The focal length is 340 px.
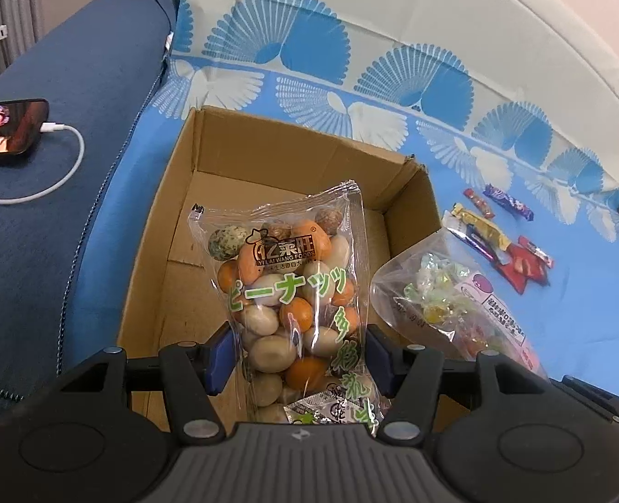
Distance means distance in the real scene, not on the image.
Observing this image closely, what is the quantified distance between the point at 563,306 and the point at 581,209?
0.422m

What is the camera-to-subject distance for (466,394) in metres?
0.087

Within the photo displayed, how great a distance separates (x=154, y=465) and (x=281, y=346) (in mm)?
86

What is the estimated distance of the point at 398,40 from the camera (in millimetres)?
537

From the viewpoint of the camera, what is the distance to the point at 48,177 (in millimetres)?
222

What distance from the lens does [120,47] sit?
0.345 m

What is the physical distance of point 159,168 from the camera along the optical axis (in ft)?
1.395

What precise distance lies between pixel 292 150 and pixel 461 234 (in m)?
0.325

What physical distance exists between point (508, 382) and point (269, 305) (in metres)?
0.093

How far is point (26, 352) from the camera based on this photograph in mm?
198

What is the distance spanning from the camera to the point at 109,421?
0.181 feet

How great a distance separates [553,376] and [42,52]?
89.4 centimetres

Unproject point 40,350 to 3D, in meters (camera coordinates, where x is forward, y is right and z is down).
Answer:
(0.217, -0.232, 0.087)

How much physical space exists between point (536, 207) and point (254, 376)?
2.581 feet

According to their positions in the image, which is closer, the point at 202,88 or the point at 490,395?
the point at 490,395

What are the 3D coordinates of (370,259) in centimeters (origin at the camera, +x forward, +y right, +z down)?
(42.1, 7.6, 1.1)

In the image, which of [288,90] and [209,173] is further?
[288,90]

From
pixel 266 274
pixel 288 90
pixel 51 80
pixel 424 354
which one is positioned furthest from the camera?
pixel 288 90

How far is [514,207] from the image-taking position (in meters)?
0.594

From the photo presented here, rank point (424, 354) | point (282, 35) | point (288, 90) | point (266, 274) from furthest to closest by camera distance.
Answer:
point (288, 90)
point (282, 35)
point (266, 274)
point (424, 354)

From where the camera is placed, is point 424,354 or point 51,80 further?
point 51,80

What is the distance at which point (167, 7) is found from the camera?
432 millimetres

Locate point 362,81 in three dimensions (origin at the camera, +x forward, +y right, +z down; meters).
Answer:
(0.601, 0.105, -0.330)
